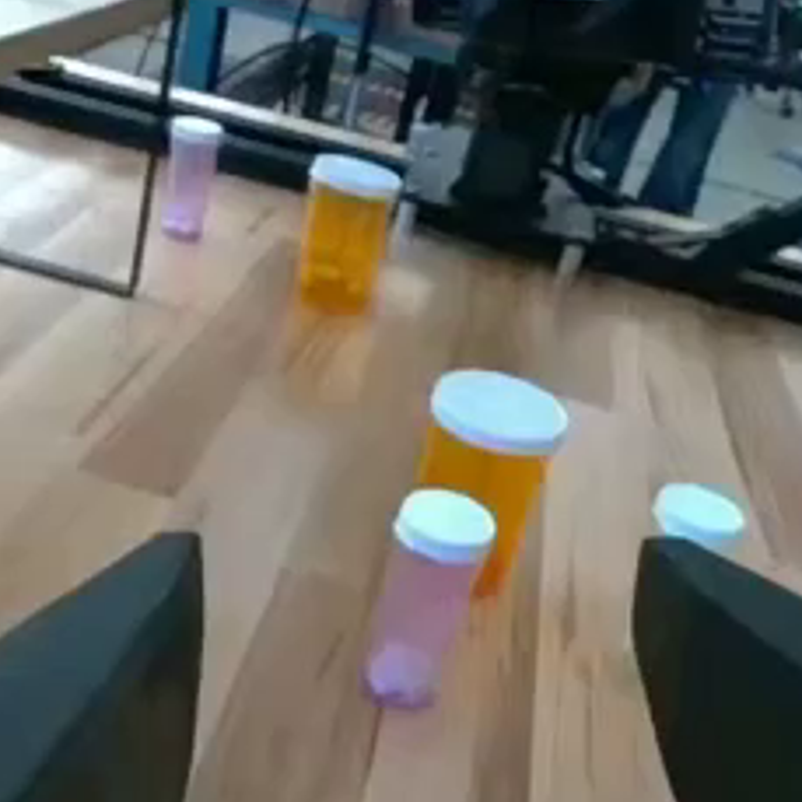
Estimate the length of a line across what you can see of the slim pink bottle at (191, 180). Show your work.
Real span ≈ 6.5 cm
Endpoints: (185, 236), (198, 117)
Apparent span = √((198 − 185)² + (236 − 117)²) = 120 px
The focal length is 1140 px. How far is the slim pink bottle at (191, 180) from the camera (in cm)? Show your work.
Distance = focal length × real span / apparent span = 1140 × 6.5 / 120 = 61.8 cm
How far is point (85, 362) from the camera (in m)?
0.478
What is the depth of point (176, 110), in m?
0.796
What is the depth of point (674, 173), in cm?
74.1
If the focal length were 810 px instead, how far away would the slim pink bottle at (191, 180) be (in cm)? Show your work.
Distance = focal length × real span / apparent span = 810 × 6.5 / 120 = 43.9 cm
